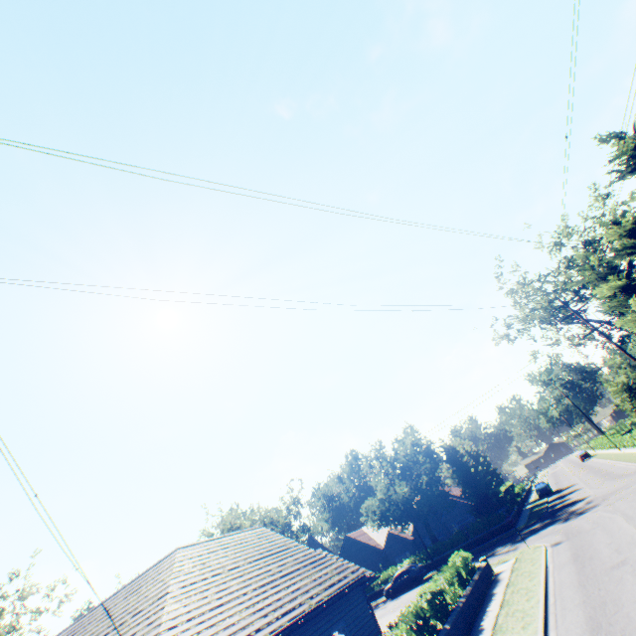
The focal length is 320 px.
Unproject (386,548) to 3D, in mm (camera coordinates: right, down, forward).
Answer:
(9747, 32939, 45531)

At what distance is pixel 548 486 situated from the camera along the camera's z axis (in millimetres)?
41500

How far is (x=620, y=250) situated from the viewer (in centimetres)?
1600

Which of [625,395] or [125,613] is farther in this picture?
[625,395]

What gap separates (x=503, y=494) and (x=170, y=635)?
150 ft

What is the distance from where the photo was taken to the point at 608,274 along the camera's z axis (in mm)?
20094

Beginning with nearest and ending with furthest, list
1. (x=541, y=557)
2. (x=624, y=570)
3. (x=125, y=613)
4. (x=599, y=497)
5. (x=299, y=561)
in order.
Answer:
(x=624, y=570), (x=125, y=613), (x=299, y=561), (x=541, y=557), (x=599, y=497)

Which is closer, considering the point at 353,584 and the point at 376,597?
the point at 353,584

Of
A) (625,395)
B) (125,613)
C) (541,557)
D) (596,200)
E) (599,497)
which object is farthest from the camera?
(596,200)

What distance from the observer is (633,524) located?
1502 cm

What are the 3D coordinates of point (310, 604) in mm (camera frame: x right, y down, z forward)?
(-279, 10734, 11906)

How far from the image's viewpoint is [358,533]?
51250 millimetres

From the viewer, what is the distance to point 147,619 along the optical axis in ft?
35.2

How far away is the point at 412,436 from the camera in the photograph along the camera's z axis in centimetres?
3919

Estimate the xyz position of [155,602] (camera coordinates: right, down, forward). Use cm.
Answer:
(-582, 1021, 1140)

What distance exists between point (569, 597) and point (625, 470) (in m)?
26.2

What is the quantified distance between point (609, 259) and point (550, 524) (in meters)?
21.0

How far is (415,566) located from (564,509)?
15.1 metres

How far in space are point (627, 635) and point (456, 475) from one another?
34.2 metres

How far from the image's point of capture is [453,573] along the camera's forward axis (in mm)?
17297

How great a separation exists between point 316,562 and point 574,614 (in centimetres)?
1006

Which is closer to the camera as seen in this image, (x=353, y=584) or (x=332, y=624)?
(x=332, y=624)

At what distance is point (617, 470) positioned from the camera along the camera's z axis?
103 ft
